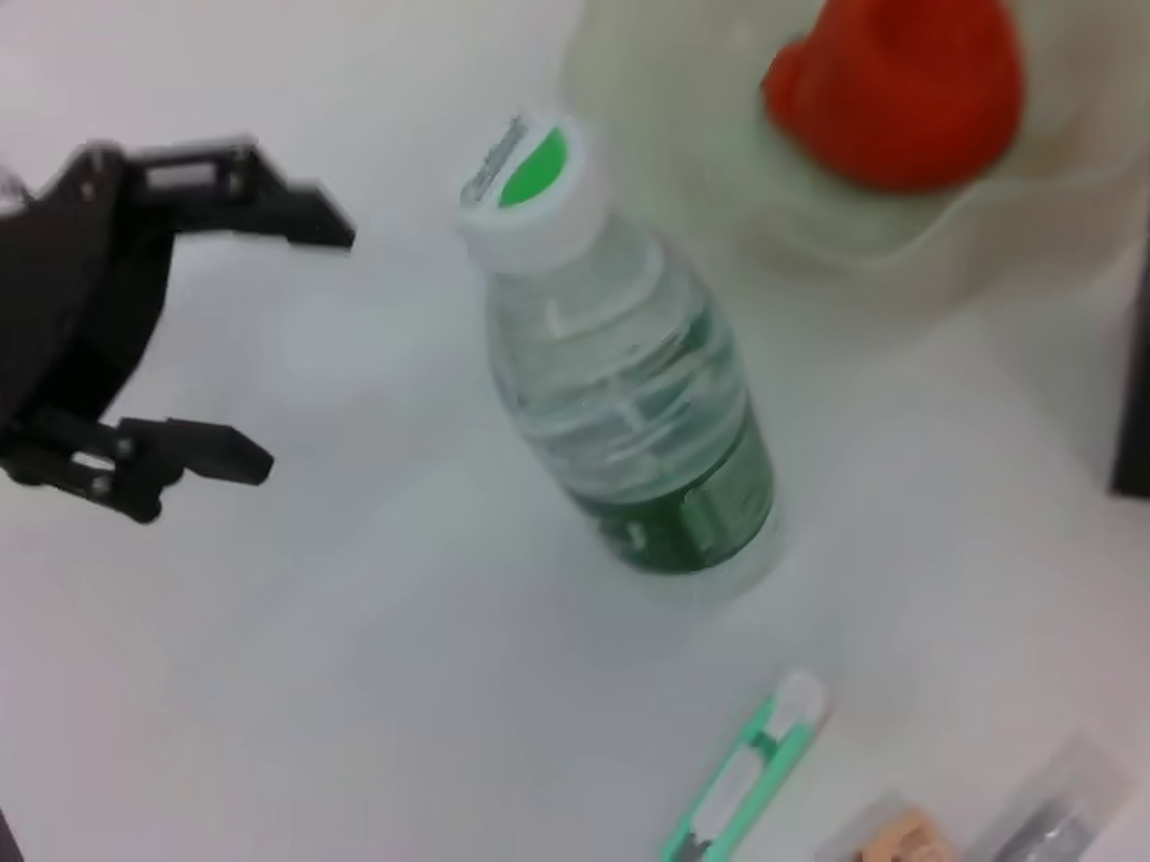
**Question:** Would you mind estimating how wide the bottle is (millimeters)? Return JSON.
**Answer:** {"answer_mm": 56}

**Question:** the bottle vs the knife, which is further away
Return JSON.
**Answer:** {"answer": "knife"}

